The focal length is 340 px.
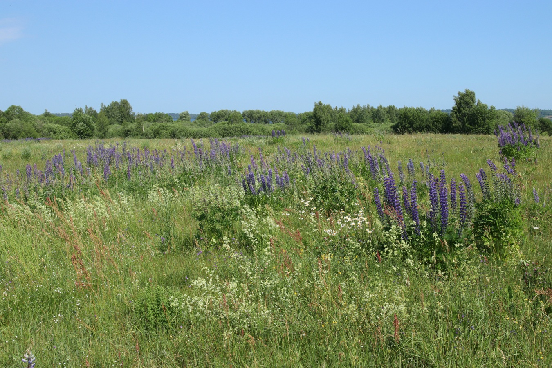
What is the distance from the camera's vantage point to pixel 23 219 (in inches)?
229

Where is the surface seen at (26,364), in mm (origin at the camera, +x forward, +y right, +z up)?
(2145, -1582, -1144)

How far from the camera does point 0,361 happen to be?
103 inches

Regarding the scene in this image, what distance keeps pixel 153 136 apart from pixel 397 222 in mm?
47659

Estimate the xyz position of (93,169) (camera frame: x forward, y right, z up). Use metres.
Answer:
(11.33, -6.10, 0.47)

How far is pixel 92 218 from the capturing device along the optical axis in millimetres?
5926

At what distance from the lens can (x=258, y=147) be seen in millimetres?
15492

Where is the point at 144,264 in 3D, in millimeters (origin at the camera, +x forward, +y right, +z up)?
(4227, -1647, -1004)

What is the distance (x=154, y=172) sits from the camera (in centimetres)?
1021

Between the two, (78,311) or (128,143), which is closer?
(78,311)

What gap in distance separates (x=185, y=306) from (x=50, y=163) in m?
9.50

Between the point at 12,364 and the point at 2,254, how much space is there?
9.00ft

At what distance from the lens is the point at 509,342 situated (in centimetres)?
240

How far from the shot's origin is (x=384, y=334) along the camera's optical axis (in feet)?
8.20

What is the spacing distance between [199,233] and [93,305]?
1905mm

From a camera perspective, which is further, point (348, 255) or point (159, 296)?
point (348, 255)

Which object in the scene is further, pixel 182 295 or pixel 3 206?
pixel 3 206

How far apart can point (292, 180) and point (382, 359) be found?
5423 mm

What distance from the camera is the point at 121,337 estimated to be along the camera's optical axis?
2844mm

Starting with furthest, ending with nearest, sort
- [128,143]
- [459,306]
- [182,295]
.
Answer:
[128,143] > [182,295] > [459,306]

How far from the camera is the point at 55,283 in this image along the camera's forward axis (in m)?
3.79

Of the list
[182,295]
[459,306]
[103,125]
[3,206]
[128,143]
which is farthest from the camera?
[103,125]

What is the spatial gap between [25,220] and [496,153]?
12843 mm
